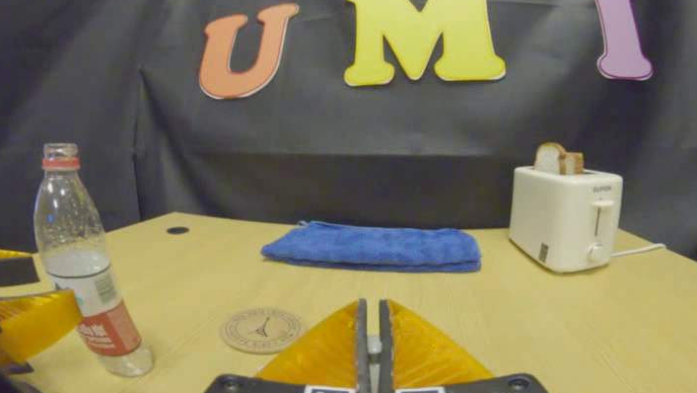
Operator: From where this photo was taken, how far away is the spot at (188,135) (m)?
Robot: 0.824 meters.
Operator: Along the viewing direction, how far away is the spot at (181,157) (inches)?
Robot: 33.8 inches.
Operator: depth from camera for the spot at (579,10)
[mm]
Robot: 439 millimeters.
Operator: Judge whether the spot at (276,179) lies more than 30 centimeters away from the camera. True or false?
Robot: True.
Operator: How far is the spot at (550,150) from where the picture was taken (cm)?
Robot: 47.2 centimeters.
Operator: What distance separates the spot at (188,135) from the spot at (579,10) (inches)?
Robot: 42.8 inches.
